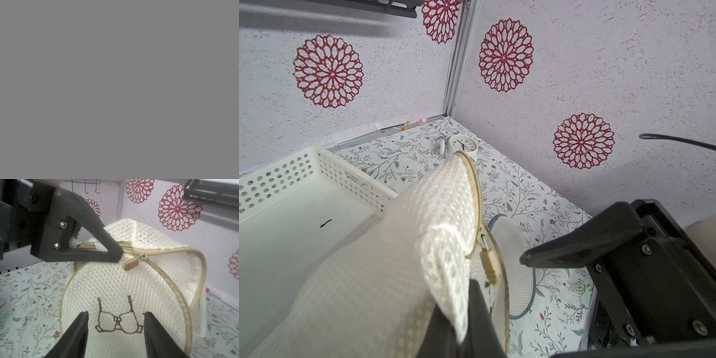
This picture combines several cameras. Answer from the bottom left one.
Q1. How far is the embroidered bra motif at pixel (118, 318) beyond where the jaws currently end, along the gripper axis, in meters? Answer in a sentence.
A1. The approach depth from the fingertips to the embroidered bra motif at pixel (118, 318) is about 0.025m.

